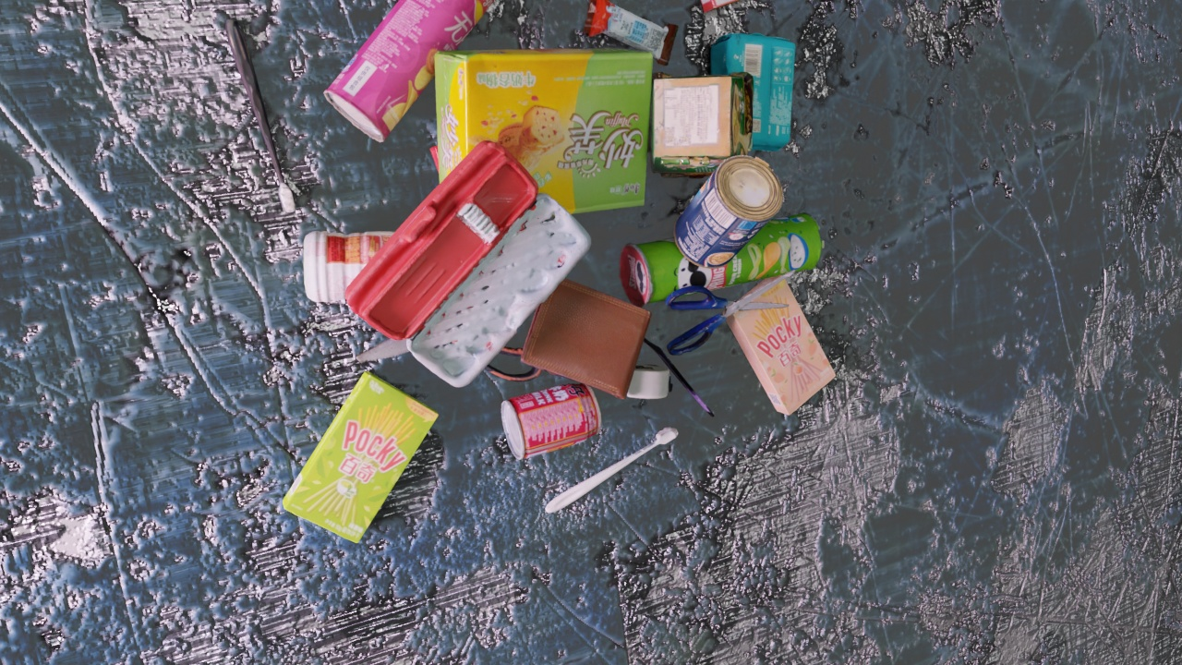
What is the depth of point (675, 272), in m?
0.934
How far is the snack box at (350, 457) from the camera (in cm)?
86.3
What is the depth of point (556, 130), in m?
0.805
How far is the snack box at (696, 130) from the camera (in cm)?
88.9
